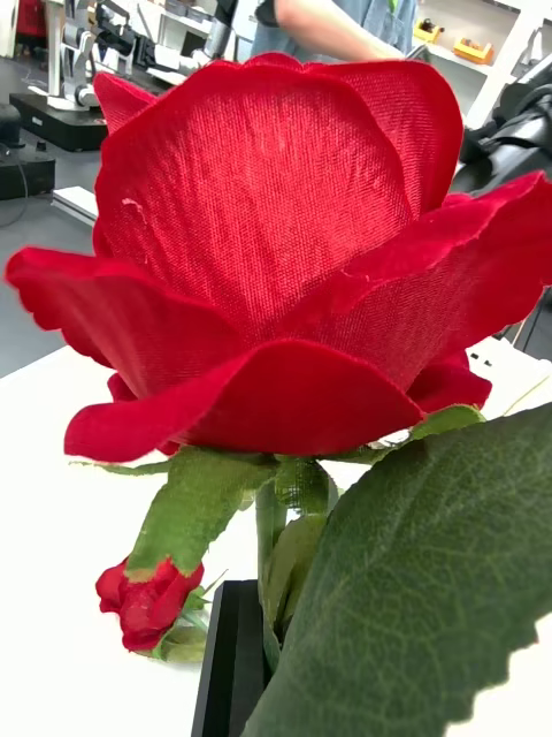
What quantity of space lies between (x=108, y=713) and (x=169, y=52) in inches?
88.54

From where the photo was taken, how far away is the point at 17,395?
49.7 centimetres

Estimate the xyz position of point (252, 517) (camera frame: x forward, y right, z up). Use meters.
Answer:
(0.471, -0.022, -0.156)

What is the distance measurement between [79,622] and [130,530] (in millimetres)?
87

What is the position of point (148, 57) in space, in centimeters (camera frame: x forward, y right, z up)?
(183.7, -51.3, 128.4)

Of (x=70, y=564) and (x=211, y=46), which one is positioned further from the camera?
(x=211, y=46)

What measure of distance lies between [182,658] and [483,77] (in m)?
5.49

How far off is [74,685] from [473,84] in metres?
5.53

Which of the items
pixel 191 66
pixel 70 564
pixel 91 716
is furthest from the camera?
pixel 191 66

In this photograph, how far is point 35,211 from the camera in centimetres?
238.4

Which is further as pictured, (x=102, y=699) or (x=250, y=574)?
(x=250, y=574)

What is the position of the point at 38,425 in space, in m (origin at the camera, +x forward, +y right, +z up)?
(0.476, -0.249, -0.060)

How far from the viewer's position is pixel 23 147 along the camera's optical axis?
248.6cm

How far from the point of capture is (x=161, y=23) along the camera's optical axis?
540.9 cm

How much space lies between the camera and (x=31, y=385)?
1.688ft

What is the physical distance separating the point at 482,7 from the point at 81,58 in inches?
143.18

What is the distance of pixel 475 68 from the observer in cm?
433.9

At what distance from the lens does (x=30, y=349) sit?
5.289ft

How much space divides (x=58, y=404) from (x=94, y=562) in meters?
0.19

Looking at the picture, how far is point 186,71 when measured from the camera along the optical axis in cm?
195.0

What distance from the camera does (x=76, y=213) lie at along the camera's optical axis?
96.03 inches

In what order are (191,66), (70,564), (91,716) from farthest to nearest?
1. (191,66)
2. (70,564)
3. (91,716)

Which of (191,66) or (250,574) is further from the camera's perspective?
(191,66)
